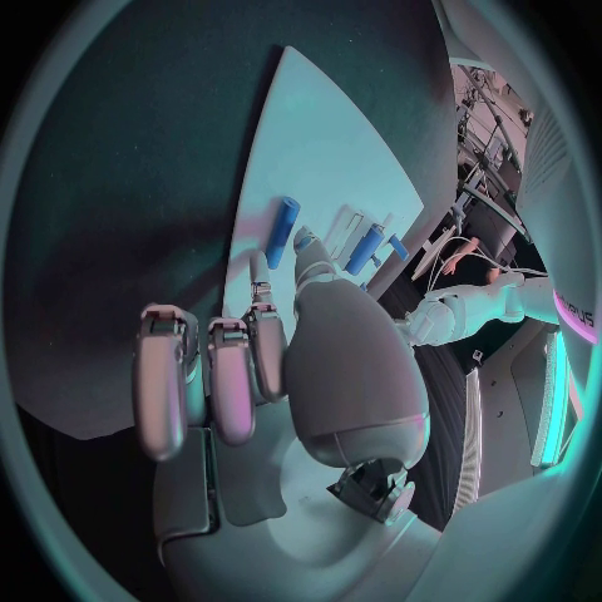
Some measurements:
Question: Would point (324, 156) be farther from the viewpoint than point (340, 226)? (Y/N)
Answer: N

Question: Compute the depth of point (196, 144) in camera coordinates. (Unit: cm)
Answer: 6.5 centimetres

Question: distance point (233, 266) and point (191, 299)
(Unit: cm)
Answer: 4.7 centimetres

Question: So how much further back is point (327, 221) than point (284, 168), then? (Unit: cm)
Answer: 6.3 centimetres

